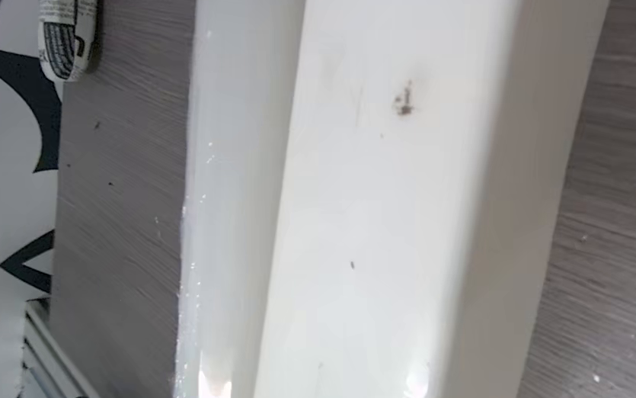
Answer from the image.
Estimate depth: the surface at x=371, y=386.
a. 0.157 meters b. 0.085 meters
a. 0.157 meters
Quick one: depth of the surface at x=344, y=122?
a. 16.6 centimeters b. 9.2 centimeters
a. 16.6 centimeters
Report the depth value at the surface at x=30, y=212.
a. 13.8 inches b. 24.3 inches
b. 24.3 inches
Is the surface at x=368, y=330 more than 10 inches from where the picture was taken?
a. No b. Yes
a. No
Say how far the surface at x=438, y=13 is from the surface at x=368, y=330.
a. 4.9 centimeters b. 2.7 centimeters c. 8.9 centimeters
c. 8.9 centimeters
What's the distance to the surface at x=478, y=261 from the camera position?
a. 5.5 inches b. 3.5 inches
a. 5.5 inches
